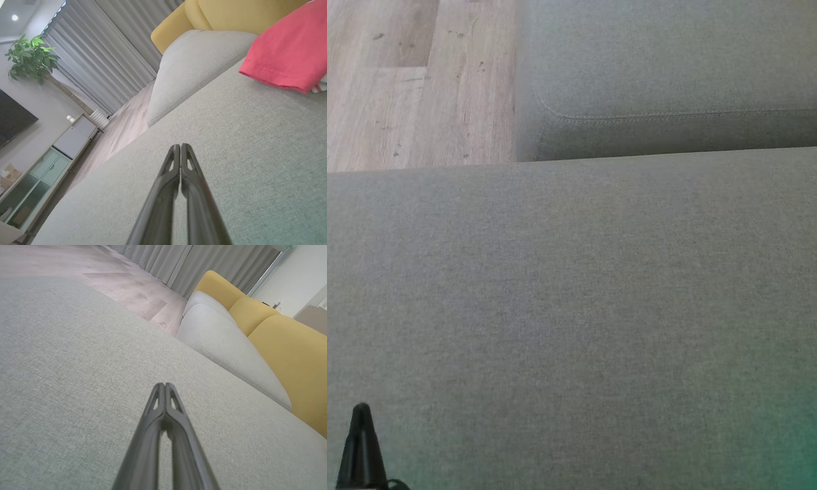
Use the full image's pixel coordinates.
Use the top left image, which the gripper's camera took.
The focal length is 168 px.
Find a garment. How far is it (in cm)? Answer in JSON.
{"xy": [305, 47], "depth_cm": 18.5}
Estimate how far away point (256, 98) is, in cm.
24.5
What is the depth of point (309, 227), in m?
0.121
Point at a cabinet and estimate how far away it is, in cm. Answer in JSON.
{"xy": [32, 183], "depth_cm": 184.9}
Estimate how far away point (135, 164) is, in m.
0.344
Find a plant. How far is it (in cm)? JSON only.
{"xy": [30, 57], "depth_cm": 260.8}
